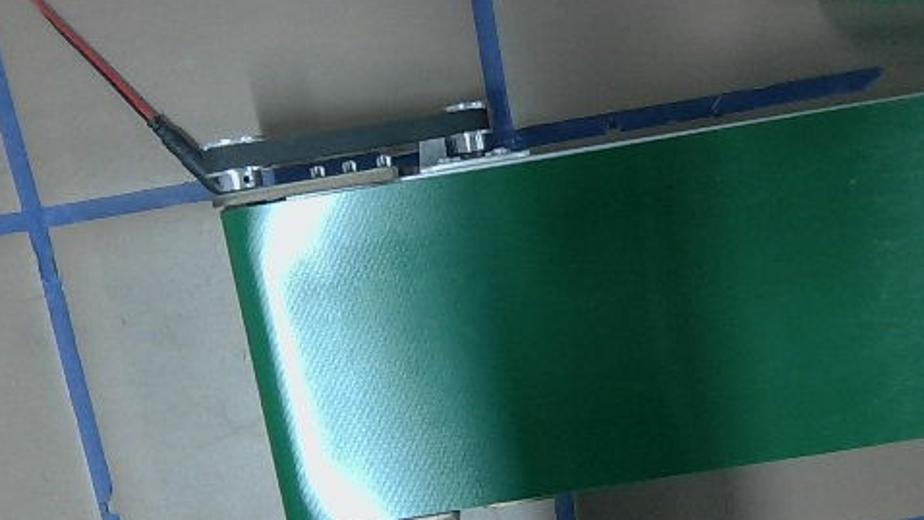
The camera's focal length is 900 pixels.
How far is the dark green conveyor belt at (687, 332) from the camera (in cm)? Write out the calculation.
Real size ≈ 14.6 cm
Edges: (657, 140), (709, 469)
Apparent size = √((709 − 657)² + (469 − 140)²) = 333 px
Distance = focal length × real size / apparent size = 900 × 14.6 / 333 = 39.5 cm
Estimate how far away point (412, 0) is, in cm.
43.0
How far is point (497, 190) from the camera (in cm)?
37.6
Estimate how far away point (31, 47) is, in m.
0.433
